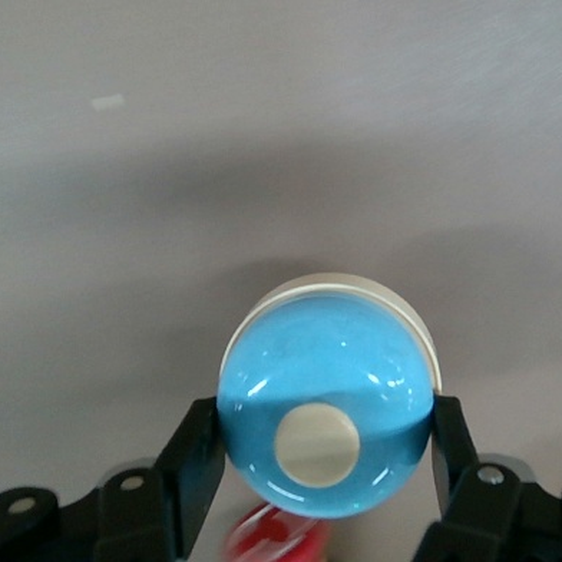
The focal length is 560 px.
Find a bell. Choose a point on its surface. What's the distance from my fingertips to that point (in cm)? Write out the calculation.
Where the fingertips would meet: pixel (325, 422), depth ≈ 16.4 cm
Bell: pixel (326, 410), depth ≈ 12.5 cm
Forward = object depth - fingertip depth = 12.5 - 16.4 = -3.9 cm
Right of the fingertips ≈ 0.3 cm
Down from the fingertips ≈ -1.7 cm
Distance = √(forward² + right² + down²) = √((-3.9)² + 0.3² + (-1.7)²) = 4.3 cm
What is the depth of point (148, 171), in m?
0.22
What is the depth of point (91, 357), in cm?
23.6
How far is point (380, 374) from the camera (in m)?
0.13
